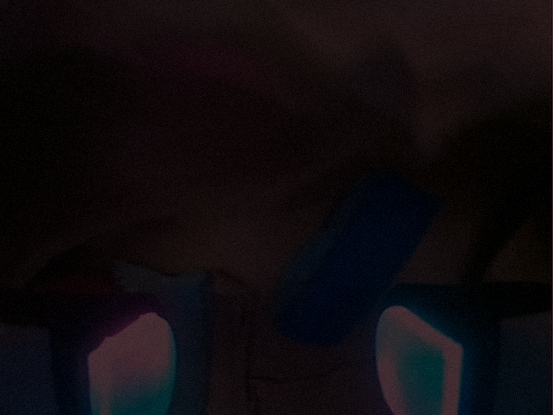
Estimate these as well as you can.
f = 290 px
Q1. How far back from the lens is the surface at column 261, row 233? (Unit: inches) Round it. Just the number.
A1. 4

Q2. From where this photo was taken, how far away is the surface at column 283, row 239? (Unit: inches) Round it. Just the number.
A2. 4

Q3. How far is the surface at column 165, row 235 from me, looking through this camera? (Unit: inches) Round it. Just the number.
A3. 4

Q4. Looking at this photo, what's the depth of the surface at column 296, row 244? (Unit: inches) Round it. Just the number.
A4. 4

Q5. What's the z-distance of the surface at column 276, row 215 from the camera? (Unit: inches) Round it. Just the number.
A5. 4

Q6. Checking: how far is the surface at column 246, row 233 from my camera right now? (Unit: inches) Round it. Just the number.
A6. 4

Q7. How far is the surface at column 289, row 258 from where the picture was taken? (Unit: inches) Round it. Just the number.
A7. 4

